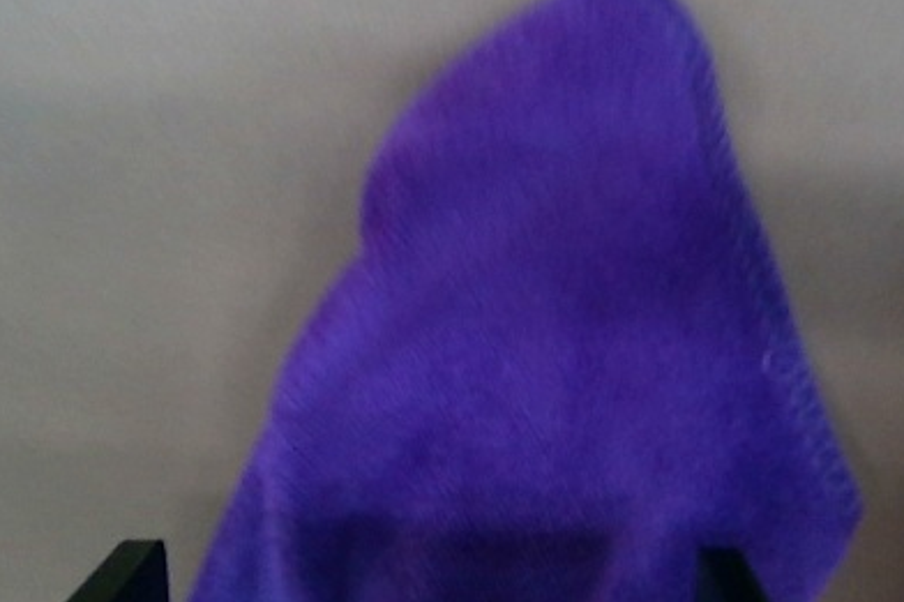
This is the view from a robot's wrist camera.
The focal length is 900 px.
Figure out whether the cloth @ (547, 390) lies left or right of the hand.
Looks like right.
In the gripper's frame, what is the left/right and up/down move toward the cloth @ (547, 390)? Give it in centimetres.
It's 2.0 cm to the right and 3.1 cm up.
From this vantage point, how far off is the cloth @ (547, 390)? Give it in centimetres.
Maybe 16.7 cm.
